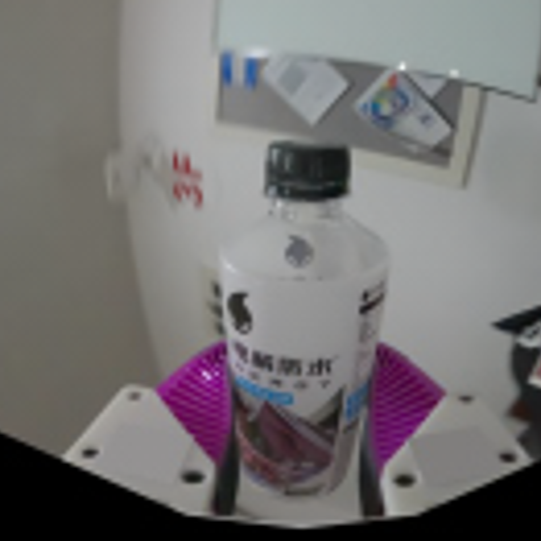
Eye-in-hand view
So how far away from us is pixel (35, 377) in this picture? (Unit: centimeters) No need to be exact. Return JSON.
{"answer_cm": 176}
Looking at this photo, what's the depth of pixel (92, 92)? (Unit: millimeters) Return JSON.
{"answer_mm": 1517}
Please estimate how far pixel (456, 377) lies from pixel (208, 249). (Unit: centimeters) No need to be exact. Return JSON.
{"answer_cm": 140}
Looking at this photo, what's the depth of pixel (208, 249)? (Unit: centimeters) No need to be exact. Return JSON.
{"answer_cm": 185}
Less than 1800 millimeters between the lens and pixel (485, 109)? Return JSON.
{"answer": true}
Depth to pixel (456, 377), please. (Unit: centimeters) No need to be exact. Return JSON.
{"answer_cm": 153}
